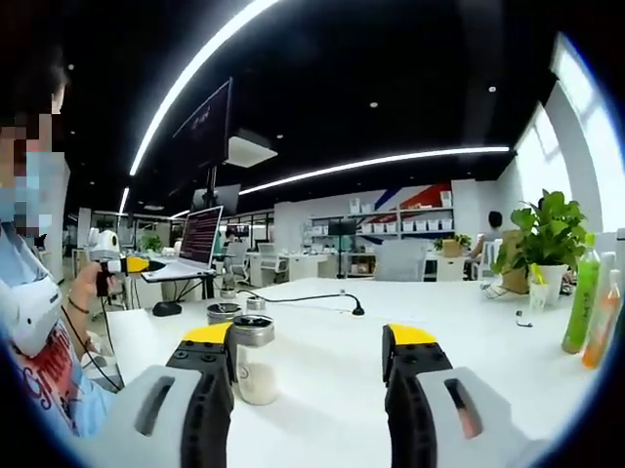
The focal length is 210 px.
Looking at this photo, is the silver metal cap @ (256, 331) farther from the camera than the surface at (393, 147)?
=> No.
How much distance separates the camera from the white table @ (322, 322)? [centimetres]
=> ~53 cm.
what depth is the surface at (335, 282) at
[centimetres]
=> ~117 cm.
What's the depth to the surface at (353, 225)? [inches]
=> ~159 in.
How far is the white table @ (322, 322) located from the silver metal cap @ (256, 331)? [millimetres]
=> ~372 mm.
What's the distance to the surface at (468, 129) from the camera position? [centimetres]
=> ~231 cm.
